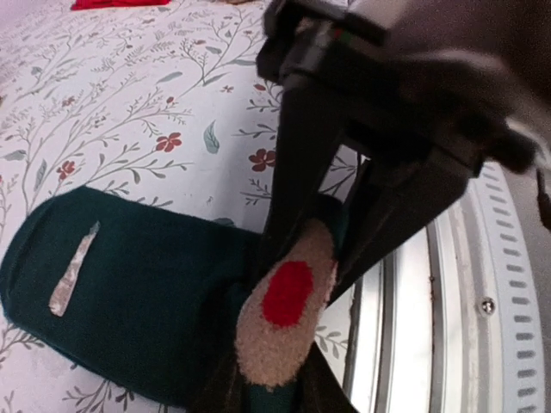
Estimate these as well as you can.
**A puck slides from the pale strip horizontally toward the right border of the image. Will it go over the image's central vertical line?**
Yes.

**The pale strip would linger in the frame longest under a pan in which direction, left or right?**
Left.

